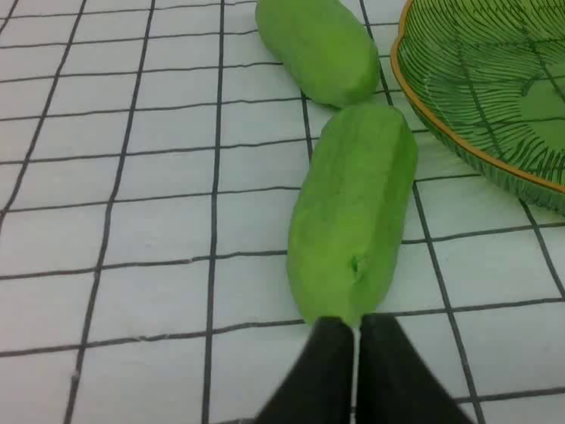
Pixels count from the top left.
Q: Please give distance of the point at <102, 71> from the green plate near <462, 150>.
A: around 22.7 cm
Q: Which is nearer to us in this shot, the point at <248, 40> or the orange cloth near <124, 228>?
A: orange cloth not found
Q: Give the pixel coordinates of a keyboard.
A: not found
